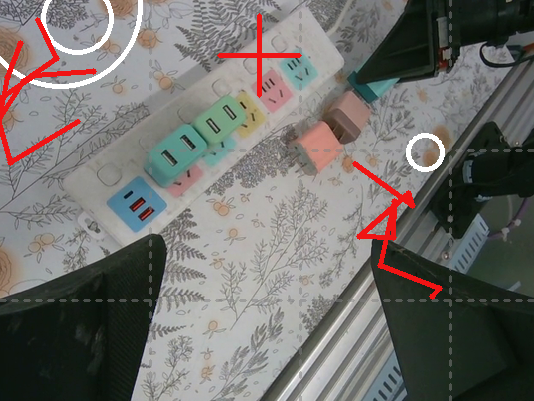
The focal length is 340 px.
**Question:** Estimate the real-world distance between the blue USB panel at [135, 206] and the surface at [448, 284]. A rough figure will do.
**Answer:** Roughly 24 cm in a straight line.

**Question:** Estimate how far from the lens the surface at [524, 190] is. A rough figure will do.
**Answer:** Roughly 41 cm from the viewpoint.

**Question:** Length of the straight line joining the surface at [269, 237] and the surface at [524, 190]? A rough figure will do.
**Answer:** roughly 32 cm

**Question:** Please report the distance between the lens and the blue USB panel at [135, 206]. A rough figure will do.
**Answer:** Around 27 cm.

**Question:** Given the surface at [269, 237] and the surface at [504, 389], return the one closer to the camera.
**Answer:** The surface at [504, 389] is in front.

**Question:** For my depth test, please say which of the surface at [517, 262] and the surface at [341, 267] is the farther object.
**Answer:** That would be the surface at [517, 262].

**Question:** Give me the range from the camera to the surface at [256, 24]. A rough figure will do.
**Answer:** The camera is 36 cm from the surface at [256, 24].

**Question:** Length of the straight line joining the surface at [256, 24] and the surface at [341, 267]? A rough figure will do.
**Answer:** It comes to 29 cm.

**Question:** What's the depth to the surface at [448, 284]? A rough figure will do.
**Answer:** I'd estimate 9 cm.

